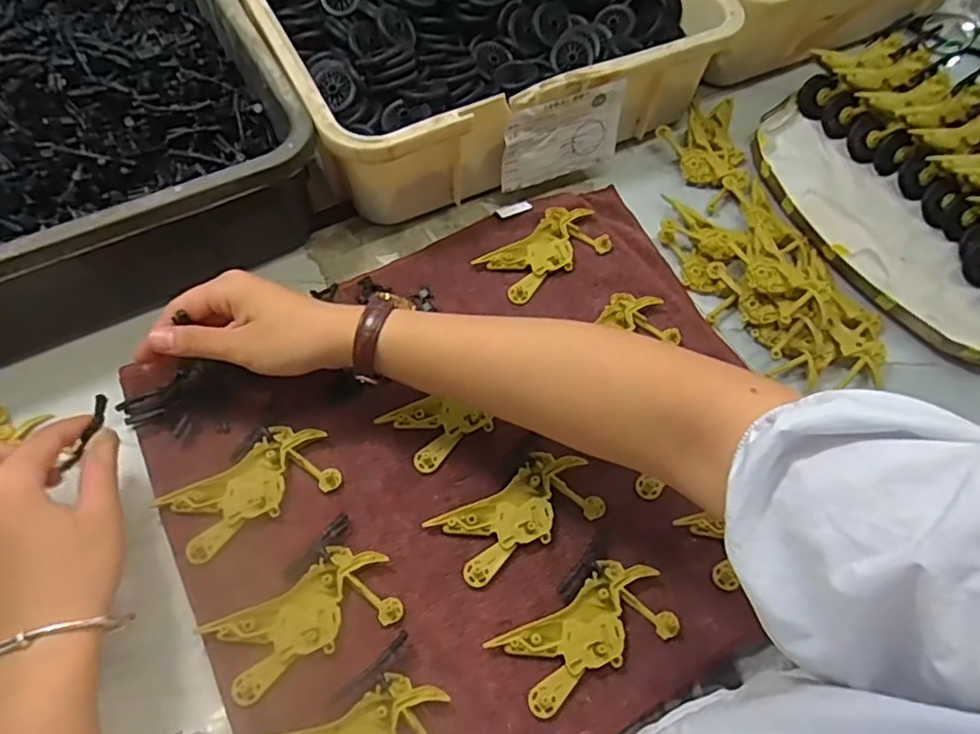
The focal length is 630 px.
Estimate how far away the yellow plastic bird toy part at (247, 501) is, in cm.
39.2
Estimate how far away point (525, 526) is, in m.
0.390
